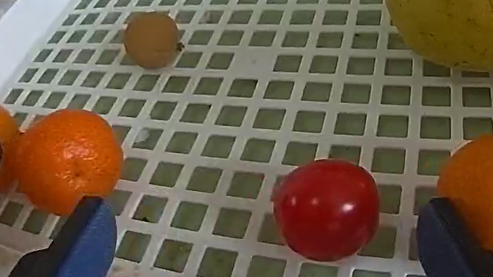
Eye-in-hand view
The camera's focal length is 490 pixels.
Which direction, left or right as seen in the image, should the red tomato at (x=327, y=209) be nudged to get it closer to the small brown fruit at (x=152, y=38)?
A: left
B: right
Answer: A
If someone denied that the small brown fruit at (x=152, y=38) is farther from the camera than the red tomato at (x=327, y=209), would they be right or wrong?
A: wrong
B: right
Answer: A
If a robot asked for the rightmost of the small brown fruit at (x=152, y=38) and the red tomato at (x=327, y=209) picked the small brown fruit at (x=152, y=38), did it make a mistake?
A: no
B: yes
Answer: B
